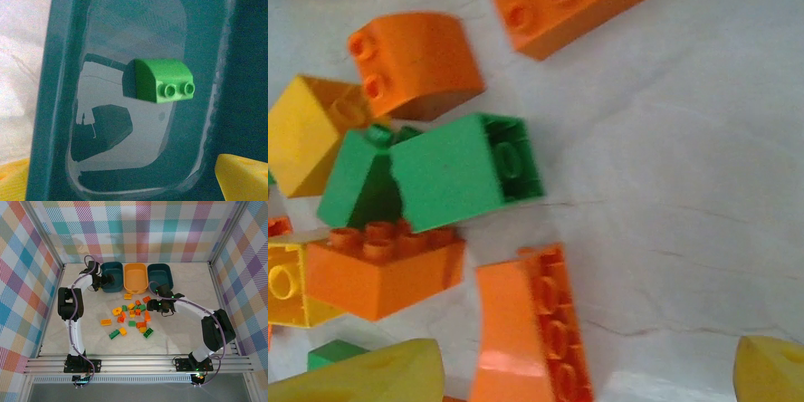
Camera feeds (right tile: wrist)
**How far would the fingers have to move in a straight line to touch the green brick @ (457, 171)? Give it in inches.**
The green brick @ (457, 171) is 3.0 in away.

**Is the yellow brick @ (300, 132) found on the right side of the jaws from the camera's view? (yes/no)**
no

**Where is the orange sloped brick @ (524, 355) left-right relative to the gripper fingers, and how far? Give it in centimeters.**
I'd say 1.9 cm to the left.

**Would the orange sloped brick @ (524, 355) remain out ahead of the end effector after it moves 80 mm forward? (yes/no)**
no

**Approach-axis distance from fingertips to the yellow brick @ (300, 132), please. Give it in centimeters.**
9.1 cm in the pointing direction.

